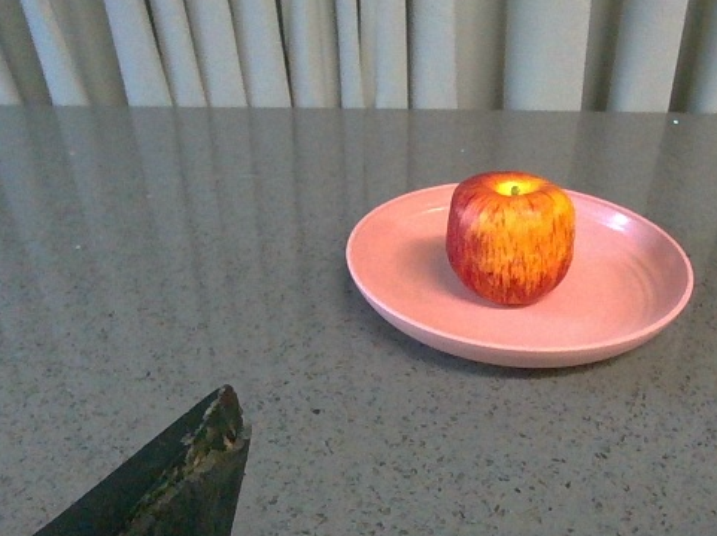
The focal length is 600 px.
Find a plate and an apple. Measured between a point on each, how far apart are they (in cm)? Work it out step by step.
Plate: pixel (625, 289), depth ~ 34.7 cm
Apple: pixel (509, 241), depth ~ 29.8 cm
Gap in the image plane ~ 7.9 cm
Depth gap = 34.7 - 29.8 = 4.9 cm
Total distance = sqrt(gap in the image plane**2 + depth gap**2) = sqrt(7.9**2 + 4.9**2) = 9.3 cm
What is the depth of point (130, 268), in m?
0.375
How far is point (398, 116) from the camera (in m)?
0.678
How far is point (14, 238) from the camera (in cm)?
40.8
